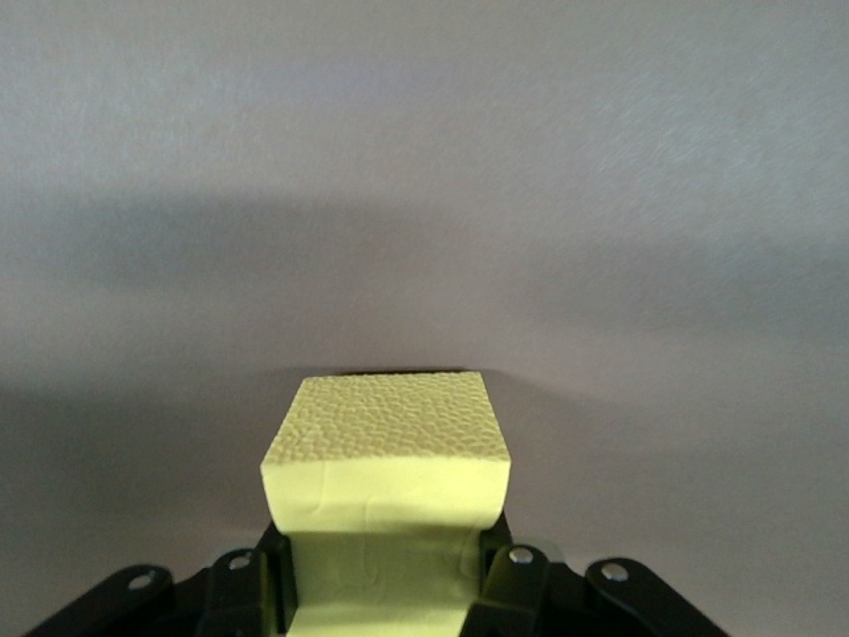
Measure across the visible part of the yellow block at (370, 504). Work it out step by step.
Actual size ≈ 5.6 cm
Edges: (269, 504), (502, 504)
Size in pixels = 502 − 269 = 233 px
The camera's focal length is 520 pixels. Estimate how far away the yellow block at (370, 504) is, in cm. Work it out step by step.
Distance from the camera = focal length × actual size ÷ size in pixels = 520 × 5.6 ÷ 233 = 12.5 cm
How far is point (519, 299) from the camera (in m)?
0.181
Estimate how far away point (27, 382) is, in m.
0.200
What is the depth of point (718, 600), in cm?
20.6
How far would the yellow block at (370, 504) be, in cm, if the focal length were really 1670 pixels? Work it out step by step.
Distance from the camera = focal length × actual size ÷ size in pixels = 1670 × 5.6 ÷ 233 = 40.1 cm
